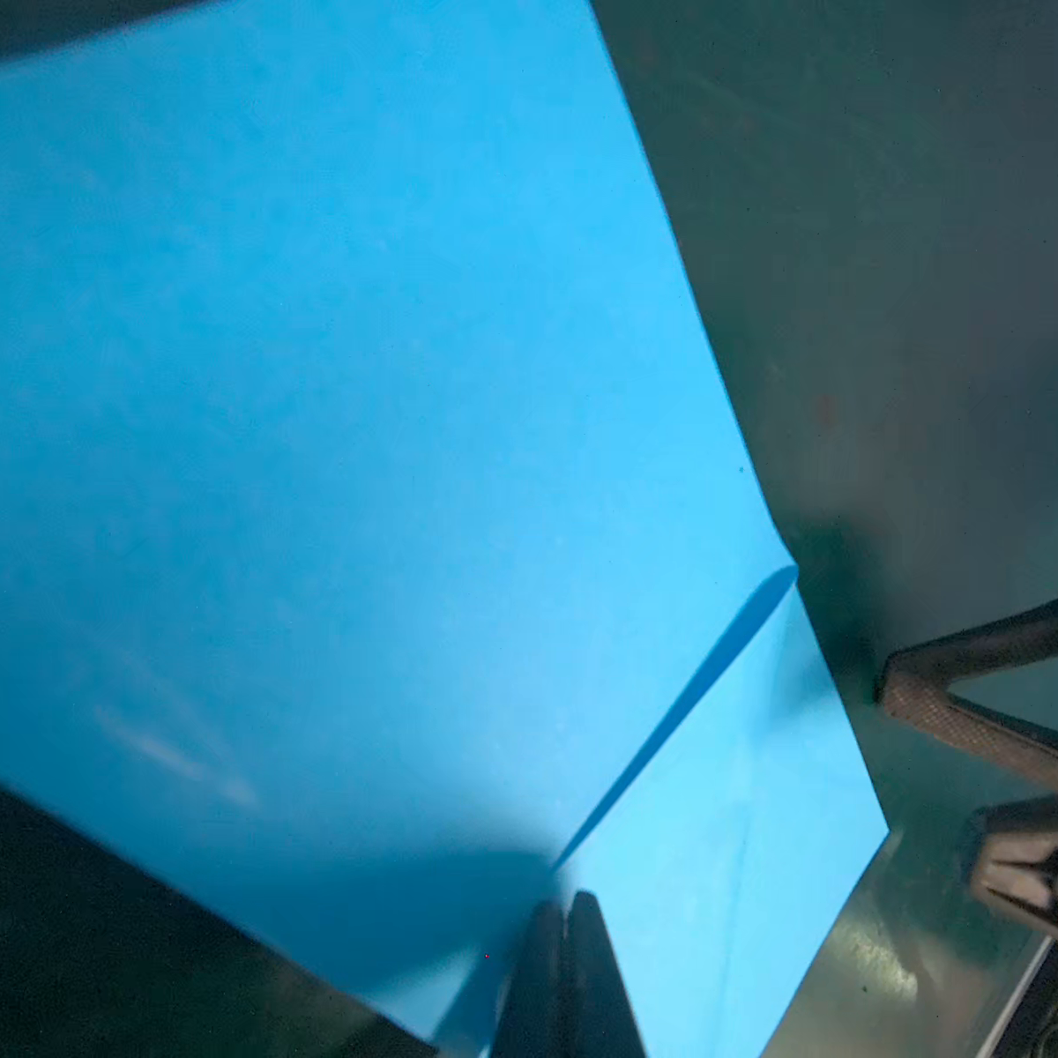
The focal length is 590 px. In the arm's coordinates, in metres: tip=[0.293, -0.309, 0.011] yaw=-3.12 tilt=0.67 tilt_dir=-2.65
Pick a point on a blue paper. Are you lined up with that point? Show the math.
Blue paper: at (242, 479)
Spot straight below the gripper: (554, 888)
Offset right in the picture ≈ -0.039 m
Offset up in the picture ≈ 0.064 m
Picture right, in the arm's axes = (cos(yaw), sin(yaw)) = (cos(-3.12), sin(-3.12)) = (-1.000, -0.022)
Picture up, in the arm's axes = (-sin(yaw), cos(yaw)) = (0.022, -1.000)
Move = offset right · picture right + offset up · picture up = -0.039 · (-1.000, -0.022) + 0.064 · (0.022, -1.000) = (0.040, -0.063) m
Goal = tip + move = (0.293, -0.309) + (0.040, -0.063) = (0.333, -0.372) m
Distance to move = √(0.040² + (-0.063)²) = 0.075 m
Lined up (within 0.02 m)? 0.075 ≥ 0.02, so no
